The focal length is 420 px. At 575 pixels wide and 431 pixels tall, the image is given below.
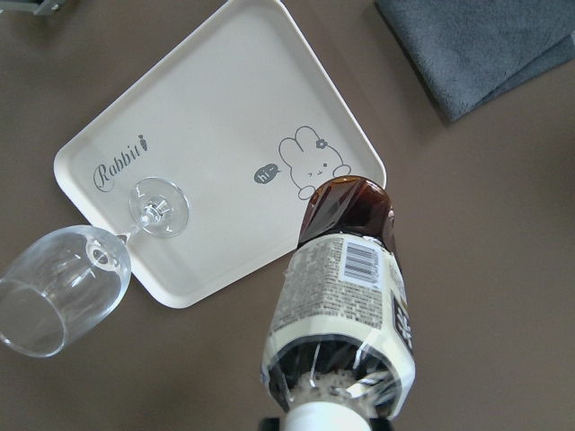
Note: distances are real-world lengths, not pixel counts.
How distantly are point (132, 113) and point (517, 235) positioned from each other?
1.272 ft

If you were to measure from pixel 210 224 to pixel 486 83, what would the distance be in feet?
0.955

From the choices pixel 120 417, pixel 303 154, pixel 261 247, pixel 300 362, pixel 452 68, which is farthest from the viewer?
pixel 120 417

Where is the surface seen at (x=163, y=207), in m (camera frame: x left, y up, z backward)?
(0.133, 0.007, -0.444)

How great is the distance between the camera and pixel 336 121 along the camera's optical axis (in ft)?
1.235

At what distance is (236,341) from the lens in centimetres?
50.5

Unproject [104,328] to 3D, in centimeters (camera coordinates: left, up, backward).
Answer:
(23.9, -14.8, -53.9)

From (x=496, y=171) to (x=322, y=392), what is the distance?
0.980 feet

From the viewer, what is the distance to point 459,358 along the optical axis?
17.84 inches

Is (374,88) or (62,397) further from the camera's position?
(62,397)

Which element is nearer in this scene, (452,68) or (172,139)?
(452,68)

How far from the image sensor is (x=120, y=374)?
1.864 ft

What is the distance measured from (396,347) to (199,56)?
317 millimetres

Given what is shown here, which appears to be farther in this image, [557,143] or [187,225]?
[187,225]

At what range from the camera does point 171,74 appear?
0.389 meters

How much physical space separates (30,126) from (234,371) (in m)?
0.368

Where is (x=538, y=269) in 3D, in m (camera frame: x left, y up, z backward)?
(-0.239, -0.053, -0.396)

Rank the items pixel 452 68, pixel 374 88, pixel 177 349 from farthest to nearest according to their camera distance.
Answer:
pixel 177 349 → pixel 374 88 → pixel 452 68

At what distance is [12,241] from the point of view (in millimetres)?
511

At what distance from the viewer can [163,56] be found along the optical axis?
384 mm

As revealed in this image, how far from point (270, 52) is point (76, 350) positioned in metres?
0.473

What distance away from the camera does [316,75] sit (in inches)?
14.31

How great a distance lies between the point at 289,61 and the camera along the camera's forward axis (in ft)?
1.194
